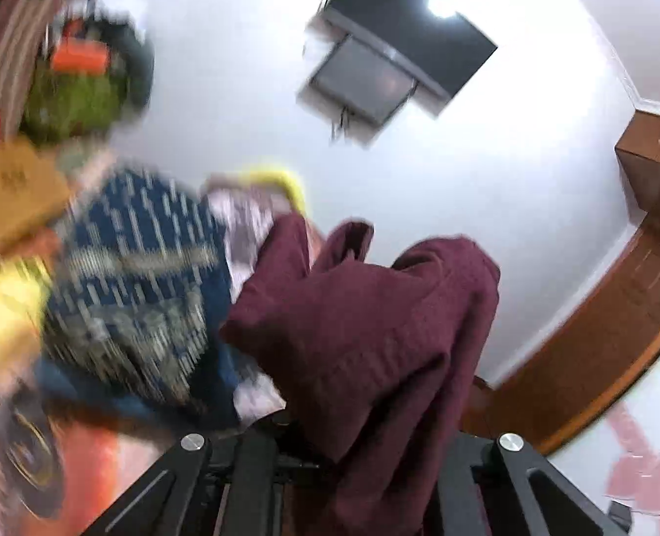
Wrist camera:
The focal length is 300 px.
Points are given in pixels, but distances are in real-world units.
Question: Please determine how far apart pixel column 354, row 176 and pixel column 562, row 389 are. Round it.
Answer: about 184 centimeters

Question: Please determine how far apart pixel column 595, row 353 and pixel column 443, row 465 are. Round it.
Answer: about 212 centimeters

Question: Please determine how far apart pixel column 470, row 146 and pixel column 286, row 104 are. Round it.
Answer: about 88 centimeters

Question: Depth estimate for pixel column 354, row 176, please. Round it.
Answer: about 135 centimeters

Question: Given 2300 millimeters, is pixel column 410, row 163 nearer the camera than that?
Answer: yep

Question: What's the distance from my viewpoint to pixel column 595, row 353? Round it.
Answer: about 130 centimeters

